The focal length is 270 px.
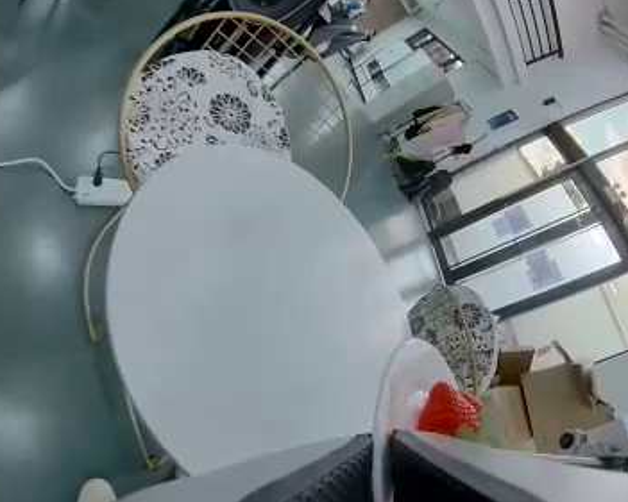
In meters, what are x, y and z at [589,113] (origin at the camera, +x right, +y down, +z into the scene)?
(4.209, -2.569, 2.901)

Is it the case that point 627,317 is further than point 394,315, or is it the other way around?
point 627,317

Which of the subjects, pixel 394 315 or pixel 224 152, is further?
pixel 394 315

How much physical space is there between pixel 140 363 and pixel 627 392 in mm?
3726

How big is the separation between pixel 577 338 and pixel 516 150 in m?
3.146

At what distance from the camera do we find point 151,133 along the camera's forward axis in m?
0.463

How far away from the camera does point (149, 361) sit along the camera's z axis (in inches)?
6.85

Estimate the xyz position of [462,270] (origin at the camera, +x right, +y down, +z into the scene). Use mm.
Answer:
(2201, 239, 3658)

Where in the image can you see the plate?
(396,417)

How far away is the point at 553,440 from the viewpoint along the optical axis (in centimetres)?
144.6

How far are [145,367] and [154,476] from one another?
0.698m

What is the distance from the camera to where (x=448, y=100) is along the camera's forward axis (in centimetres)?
427.8

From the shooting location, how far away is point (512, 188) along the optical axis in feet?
11.564

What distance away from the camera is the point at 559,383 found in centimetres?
161.1

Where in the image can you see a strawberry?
(449, 409)

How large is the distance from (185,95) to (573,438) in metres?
0.791

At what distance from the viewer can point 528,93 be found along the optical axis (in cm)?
360.1

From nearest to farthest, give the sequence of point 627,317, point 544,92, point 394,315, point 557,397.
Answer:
point 394,315 → point 557,397 → point 627,317 → point 544,92

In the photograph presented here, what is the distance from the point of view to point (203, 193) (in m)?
0.290
